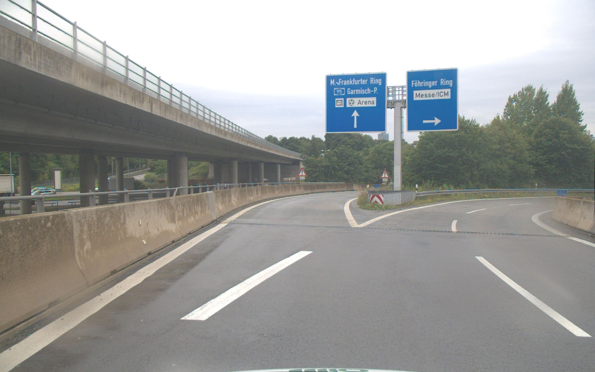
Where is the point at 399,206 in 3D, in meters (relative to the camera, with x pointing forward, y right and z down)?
(31.44, 6.12, 1.43)

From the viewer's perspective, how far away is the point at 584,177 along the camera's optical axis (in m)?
61.2

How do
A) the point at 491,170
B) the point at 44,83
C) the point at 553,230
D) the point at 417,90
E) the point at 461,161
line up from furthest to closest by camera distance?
the point at 491,170, the point at 461,161, the point at 417,90, the point at 553,230, the point at 44,83

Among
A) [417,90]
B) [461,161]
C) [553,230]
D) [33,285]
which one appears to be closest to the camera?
[33,285]

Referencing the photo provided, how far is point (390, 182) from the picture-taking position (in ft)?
185

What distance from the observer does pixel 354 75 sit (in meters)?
38.4

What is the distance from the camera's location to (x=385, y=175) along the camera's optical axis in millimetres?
56675

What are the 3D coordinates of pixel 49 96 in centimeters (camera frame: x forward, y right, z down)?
(1651, -835, -272)

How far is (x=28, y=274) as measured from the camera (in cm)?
546

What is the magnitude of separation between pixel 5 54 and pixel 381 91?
3022cm

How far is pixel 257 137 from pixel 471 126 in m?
31.6

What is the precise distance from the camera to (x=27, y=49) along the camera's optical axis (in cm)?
1143

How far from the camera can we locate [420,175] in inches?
2085

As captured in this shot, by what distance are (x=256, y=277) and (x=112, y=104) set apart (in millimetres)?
13648

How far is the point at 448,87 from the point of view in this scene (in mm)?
36516

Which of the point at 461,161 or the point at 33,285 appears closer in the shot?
the point at 33,285

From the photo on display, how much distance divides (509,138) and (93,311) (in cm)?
5765

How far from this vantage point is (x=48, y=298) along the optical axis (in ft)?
18.1

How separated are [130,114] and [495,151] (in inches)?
1675

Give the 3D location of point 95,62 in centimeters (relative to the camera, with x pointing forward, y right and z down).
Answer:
(1596, -658, -367)

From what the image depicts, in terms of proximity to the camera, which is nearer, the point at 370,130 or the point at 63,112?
the point at 63,112

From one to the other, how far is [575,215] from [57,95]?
1938 centimetres

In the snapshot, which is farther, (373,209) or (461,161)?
(461,161)
